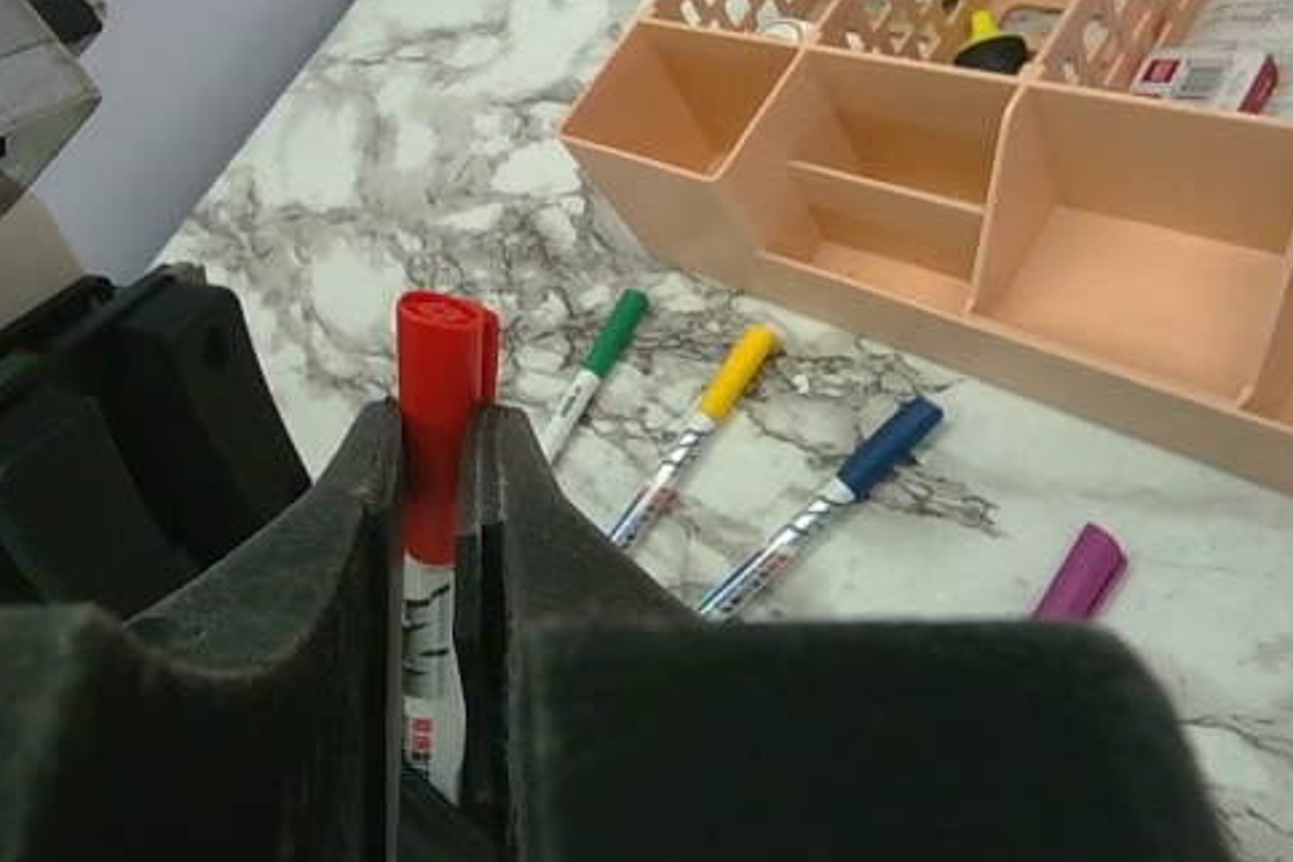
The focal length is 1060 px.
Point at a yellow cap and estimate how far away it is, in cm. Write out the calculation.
Location: (758, 343)
Edges: (705, 414), (768, 330)
Apparent size = √((768 − 705)² + (414 − 330)²) = 105 px
Actual size ≈ 4.1 cm
Distance = focal length × actual size / apparent size = 1060 × 4.1 / 105 = 41.4 cm
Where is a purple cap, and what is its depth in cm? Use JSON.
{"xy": [1096, 563], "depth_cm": 31.1}
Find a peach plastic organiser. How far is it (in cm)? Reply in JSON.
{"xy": [1109, 255], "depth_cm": 34.2}
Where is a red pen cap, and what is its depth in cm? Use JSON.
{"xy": [448, 335], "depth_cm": 13.6}
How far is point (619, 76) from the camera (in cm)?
43.5
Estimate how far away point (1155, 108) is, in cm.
29.4
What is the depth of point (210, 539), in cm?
18.6
